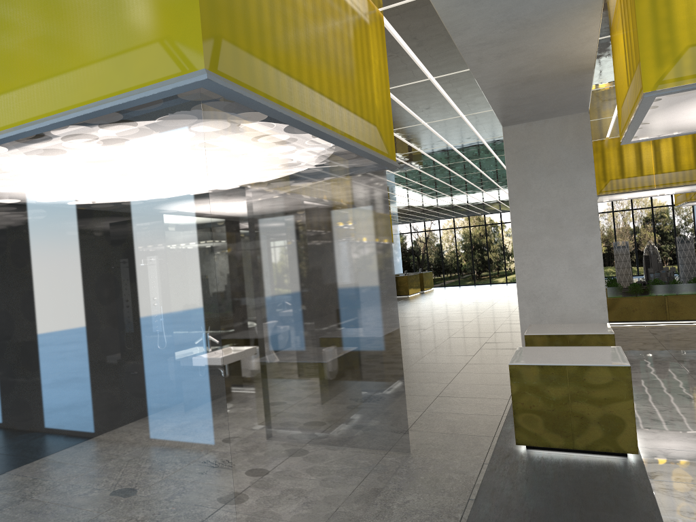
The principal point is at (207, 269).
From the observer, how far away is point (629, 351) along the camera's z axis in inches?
544

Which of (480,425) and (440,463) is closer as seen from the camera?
(440,463)

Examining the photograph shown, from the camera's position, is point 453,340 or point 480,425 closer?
point 480,425

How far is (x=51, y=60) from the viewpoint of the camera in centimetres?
449

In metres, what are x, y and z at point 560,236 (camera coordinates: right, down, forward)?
(7.52, -0.70, 12.33)

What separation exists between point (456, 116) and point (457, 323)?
438 inches

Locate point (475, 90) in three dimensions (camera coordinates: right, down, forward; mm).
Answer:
(5414, -3618, 11674)

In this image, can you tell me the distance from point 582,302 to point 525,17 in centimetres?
760

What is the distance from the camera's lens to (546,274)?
492 inches

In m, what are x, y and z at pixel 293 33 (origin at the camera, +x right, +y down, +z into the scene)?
(0.77, -2.08, 5.10)

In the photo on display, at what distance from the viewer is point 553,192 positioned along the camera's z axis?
12370mm

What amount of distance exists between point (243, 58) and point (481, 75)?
21.0 feet

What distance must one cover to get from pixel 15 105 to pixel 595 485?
7.01m

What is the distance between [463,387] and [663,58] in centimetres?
700

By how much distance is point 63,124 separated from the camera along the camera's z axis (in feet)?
14.8

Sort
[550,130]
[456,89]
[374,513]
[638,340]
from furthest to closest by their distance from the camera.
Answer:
[638,340], [550,130], [456,89], [374,513]

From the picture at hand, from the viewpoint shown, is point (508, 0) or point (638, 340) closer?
point (508, 0)

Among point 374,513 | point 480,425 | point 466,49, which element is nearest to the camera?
point 374,513

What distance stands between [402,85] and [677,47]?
5.26 meters

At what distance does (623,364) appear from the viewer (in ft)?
22.6

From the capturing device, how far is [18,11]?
4676 mm

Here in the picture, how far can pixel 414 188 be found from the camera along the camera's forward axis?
27056 millimetres

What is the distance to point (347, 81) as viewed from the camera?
6.32 m
